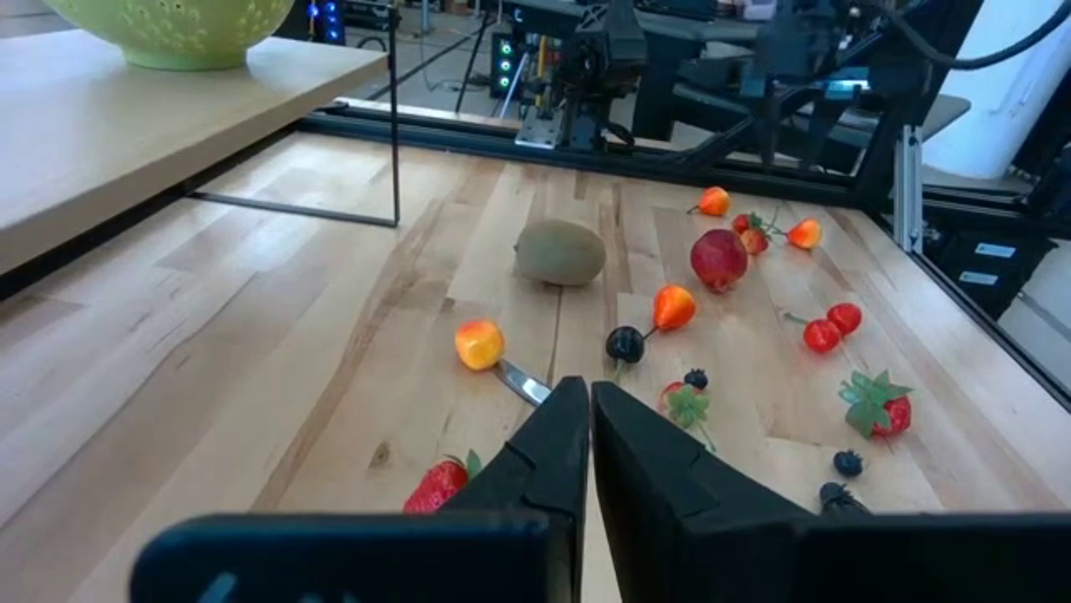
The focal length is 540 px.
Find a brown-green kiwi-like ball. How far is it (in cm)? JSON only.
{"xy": [559, 248], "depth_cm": 42.2}
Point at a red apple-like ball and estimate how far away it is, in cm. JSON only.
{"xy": [720, 253], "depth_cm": 44.9}
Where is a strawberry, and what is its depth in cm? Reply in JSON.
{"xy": [879, 412], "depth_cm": 32.5}
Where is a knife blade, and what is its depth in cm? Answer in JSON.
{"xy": [529, 387], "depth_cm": 33.2}
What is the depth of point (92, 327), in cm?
33.6
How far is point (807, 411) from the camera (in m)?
0.35
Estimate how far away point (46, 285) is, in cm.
36.6
